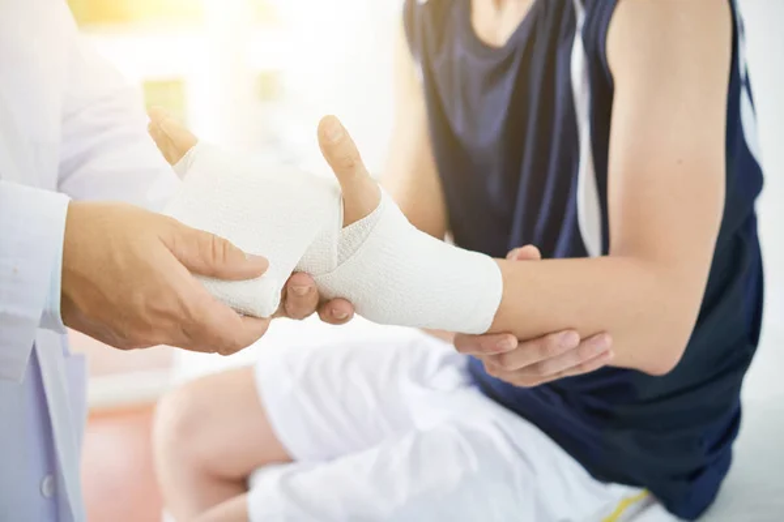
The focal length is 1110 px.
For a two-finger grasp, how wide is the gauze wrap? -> Maybe 91 millimetres.
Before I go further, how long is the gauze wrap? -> Approximately 210 millimetres.
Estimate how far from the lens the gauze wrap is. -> The camera is 690 millimetres from the gauze wrap.
